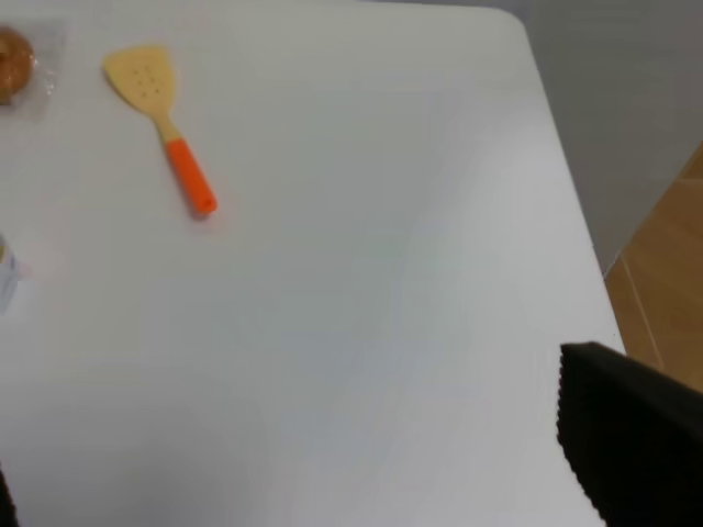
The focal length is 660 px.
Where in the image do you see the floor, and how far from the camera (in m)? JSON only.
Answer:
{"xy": [670, 298], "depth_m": 1.312}

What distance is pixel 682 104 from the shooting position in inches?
27.46

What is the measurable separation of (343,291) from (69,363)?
0.160 metres

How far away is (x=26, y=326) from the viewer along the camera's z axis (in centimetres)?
38.6

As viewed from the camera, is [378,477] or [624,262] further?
[624,262]

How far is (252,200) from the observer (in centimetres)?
44.7

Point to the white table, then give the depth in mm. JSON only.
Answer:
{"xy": [363, 286], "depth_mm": 406}

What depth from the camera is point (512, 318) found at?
39.4 cm

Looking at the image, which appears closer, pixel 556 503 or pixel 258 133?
pixel 556 503

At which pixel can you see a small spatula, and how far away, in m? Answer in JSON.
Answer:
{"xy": [159, 122], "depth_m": 0.488}

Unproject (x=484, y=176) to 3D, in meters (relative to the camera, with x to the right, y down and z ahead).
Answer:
(0.095, -0.064, 0.462)

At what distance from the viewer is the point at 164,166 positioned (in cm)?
46.3

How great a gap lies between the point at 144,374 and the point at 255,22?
332 mm

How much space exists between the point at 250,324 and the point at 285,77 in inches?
8.91

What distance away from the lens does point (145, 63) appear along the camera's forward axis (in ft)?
1.713

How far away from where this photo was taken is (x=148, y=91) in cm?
50.5

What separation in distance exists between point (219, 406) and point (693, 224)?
4.368 feet

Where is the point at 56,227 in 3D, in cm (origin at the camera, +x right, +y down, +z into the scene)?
(-18.8, -2.6, 42.9)

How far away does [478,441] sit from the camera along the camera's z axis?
1.145 feet
